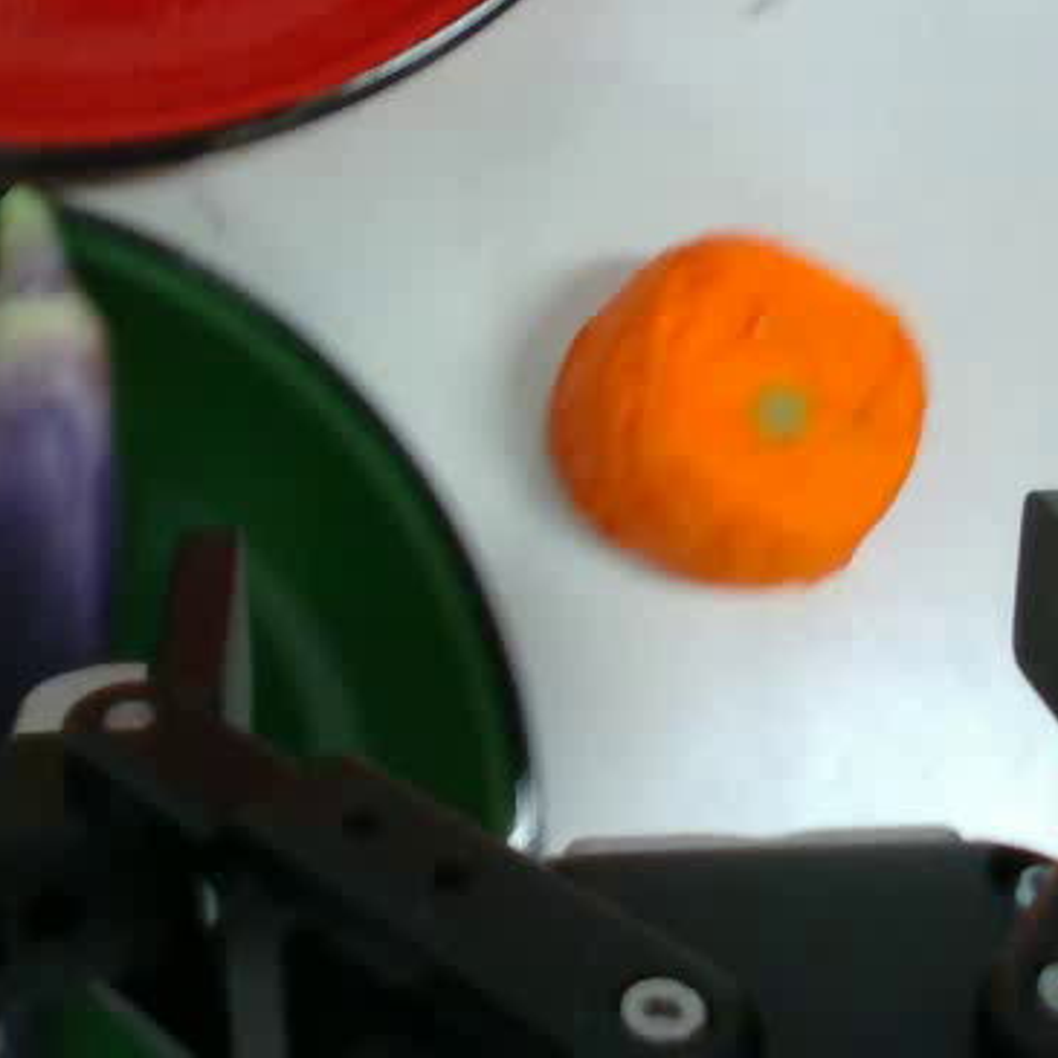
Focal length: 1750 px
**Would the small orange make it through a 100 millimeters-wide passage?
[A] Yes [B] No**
A

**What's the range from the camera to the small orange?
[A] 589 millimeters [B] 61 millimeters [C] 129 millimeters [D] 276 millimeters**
D

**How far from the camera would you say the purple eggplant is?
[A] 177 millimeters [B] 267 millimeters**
B

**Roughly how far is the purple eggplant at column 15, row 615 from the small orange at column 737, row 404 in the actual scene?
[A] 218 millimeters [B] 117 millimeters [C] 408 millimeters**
B

